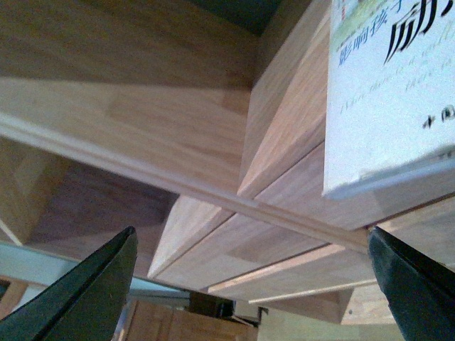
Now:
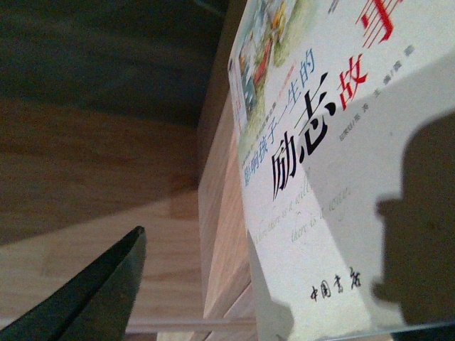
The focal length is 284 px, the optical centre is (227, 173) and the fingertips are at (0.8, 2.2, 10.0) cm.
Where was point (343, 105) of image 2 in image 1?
out of view
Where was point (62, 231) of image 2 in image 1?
[126, 86]
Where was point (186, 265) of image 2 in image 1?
[230, 149]
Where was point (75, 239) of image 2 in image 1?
[137, 96]
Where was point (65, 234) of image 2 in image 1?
[129, 90]
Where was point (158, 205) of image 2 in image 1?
[213, 92]
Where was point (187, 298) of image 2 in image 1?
[226, 174]
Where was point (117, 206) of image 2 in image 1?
[177, 81]
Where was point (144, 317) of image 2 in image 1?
[186, 177]
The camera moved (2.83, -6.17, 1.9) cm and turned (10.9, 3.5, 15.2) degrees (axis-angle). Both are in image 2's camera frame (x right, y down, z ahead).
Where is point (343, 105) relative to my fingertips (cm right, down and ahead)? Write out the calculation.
In image 1: out of view, so can't triangulate
Depth ≈ 9.0 cm
Right of the camera = (x - centre x) * depth / focal length = (343 - 227) * 9.0 / 284 = 3.7 cm
Down from the camera = (y - centre y) * depth / focal length = (105 - 173) * 9.0 / 284 = -2.2 cm
From the fingertips = (right, down, depth) - fingertips = (3.7, -2.2, 9.0) - (0.8, 2.2, 10.0) = (2.9, -4.4, -1.0) cm
Between the fingers? no
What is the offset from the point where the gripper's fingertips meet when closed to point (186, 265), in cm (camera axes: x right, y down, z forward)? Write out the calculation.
In image 1: (230, 149)
Lens distortion: small
With the camera's turn undone = (230, 149) rotated by (-10.9, -3.5, -15.2) degrees = (214, 205)
Disparity in y = 205 - 265 = -60 px
Pixels from centre = 205 - 173 = 32 px
Depth = (focal length * move down - pixels from centre * move ahead) / disparity = (284 * (-6.17) - 32 * 1.9) / (-60) = (-1752.28 - 60.8) / (-60) = -1813.08 / (-60) = 30.2 cm
Right of the camera = (x - centre x) * depth / focal length = (186 - 227) * 30.2 / 284 = -4.4 cm
Down from the camera = (y - centre y) * depth / focal length = (265 - 173) * 30.2 / 284 = 9.8 cm
From the fingertips = (right, down, depth) - fingertips = (-4.4, 9.8, 30.2) - (0.8, 2.2, 10.0) = (-5.2, 7.6, 20.2) cm
Between the fingers? no
